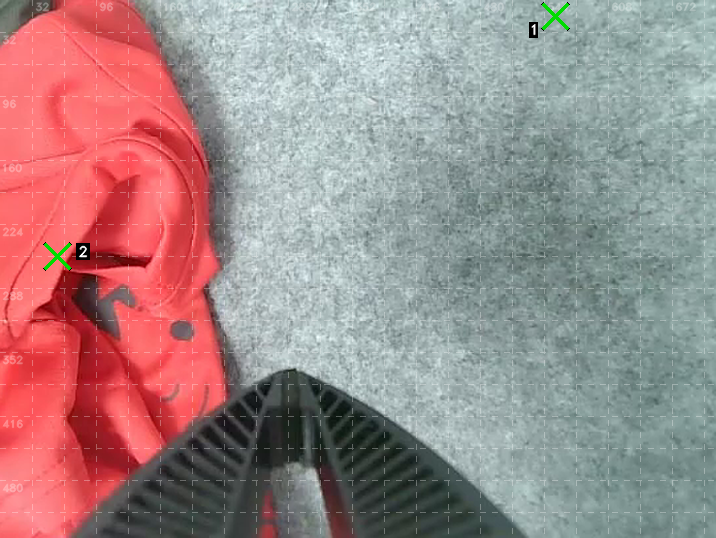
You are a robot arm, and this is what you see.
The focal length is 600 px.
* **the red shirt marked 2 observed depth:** 18.9 cm
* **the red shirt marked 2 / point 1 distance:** 20.1 cm
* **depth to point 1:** 23.7 cm
